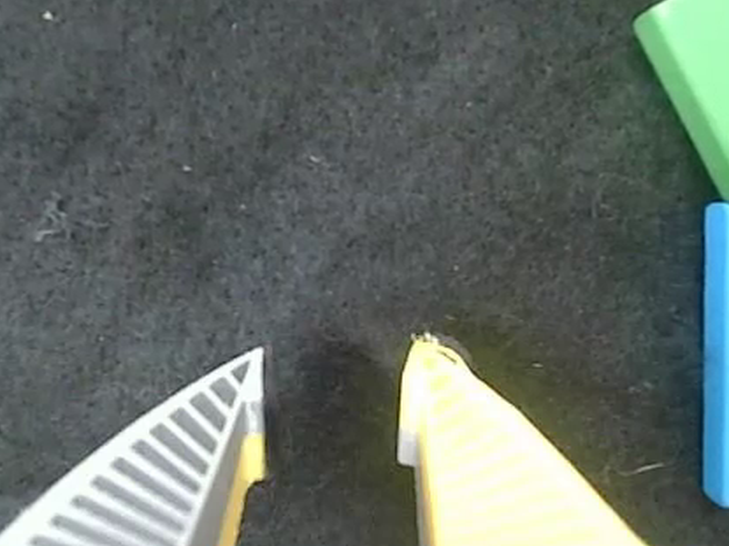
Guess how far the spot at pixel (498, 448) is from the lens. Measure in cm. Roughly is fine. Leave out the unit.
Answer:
11
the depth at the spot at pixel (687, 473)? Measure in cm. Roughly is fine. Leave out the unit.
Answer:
14
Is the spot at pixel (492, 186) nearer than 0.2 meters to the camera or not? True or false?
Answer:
true
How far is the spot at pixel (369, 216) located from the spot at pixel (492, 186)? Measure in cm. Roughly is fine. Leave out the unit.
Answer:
2
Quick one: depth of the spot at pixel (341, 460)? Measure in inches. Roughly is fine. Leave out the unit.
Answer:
5
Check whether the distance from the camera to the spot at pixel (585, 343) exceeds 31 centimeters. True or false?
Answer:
false
